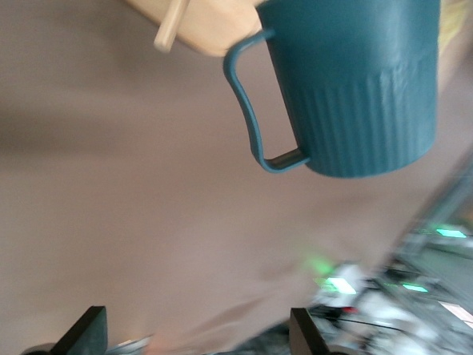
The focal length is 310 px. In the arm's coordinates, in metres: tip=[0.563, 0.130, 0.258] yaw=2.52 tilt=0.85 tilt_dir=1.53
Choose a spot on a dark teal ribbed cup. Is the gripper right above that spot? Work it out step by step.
Dark teal ribbed cup: at (354, 62)
Going straight down, the gripper lands at: (73, 109)
Error right in the picture ~ 0.106 m
Error up in the picture ~ 0.102 m
Picture right, in the arm's axes = (cos(yaw), sin(yaw)) = (cos(2.52), sin(2.52)) = (-0.813, 0.582)
Picture up, in the arm's axes = (-sin(yaw), cos(yaw)) = (-0.582, -0.813)
Move = error right * picture right + error up * picture up = 0.106 * (-0.813, 0.582) + 0.102 * (-0.582, -0.813) = (-0.146, -0.021) m
New position = tip + move = (0.563, 0.130) + (-0.146, -0.021) = (0.417, 0.109) m
Distance to move = sqrt((-0.146)**2 + (-0.021)**2) = 0.148 m
Lined up (within 0.02 m)? 0.148 >= 0.02, so no
